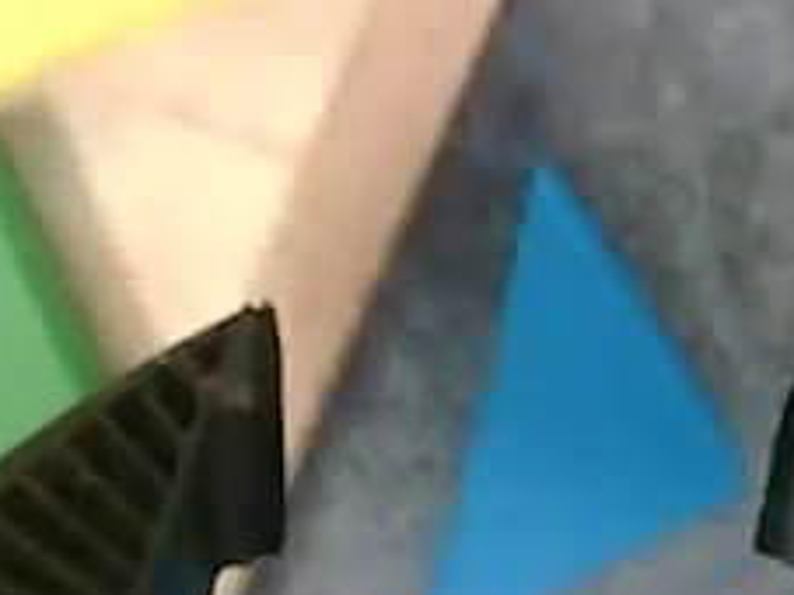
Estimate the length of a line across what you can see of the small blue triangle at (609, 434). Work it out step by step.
True size ≈ 2.6 cm
Opposite edges: (476, 401), (748, 470)
Size in the image = √((748 - 476)² + (470 - 401)²) = 281 px
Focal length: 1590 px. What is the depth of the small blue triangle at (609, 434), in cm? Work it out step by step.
Distance = focal length × true size / size in the image = 1590 × 2.6 / 281 = 14.7 cm
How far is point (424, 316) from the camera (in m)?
0.147
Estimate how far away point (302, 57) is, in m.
0.139
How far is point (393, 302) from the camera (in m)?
0.147
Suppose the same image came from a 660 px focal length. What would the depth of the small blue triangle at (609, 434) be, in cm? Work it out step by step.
Distance = focal length × true size / size in the image = 660 × 2.6 / 281 = 6.1 cm
